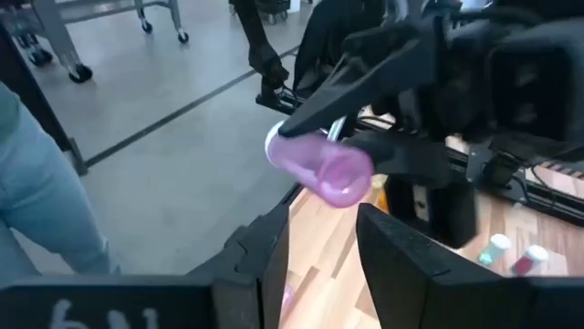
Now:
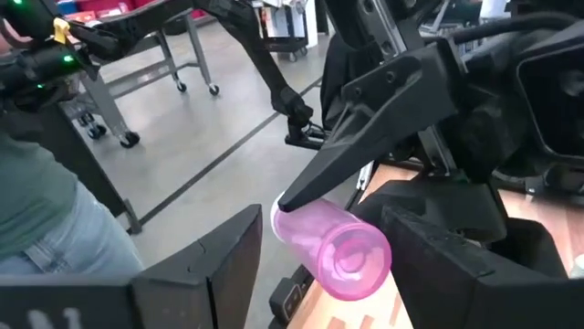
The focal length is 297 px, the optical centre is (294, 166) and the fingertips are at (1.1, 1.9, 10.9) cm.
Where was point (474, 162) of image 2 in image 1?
[437, 124]
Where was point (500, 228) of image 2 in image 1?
[443, 178]
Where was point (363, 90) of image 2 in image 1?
[363, 44]
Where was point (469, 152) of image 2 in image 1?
[436, 115]
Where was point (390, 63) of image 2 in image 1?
[391, 27]
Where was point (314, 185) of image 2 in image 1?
[314, 118]
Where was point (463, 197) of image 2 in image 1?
[422, 151]
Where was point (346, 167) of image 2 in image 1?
[339, 110]
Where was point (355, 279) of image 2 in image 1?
[344, 192]
